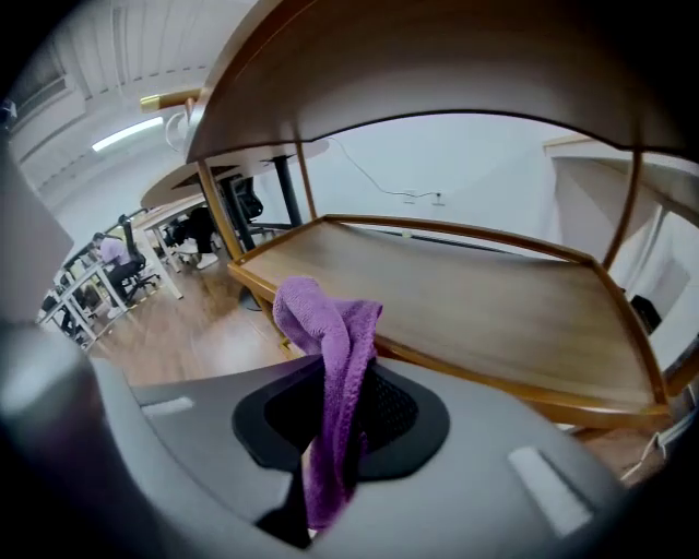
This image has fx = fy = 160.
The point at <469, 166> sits 651 mm from the camera.
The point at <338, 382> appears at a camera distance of 75 mm.
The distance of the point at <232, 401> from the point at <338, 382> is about 50 mm.
